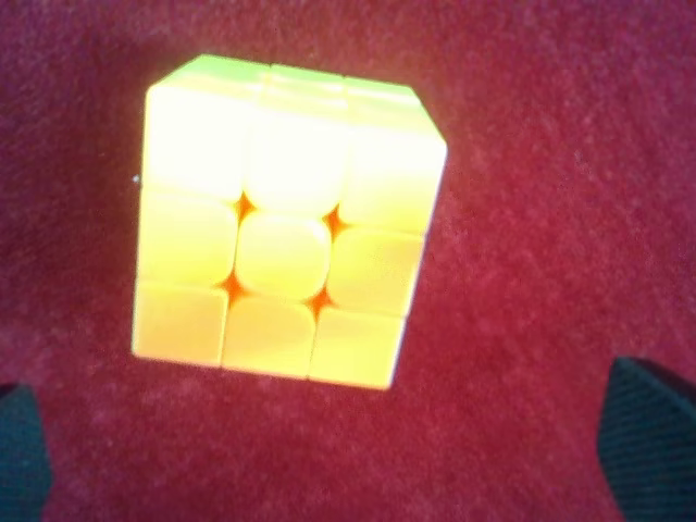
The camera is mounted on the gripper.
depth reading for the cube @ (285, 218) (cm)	13.4
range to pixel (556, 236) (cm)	19.7
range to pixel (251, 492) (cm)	23.3
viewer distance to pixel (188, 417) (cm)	22.0
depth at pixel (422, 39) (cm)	17.4
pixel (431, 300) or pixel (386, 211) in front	pixel (386, 211)
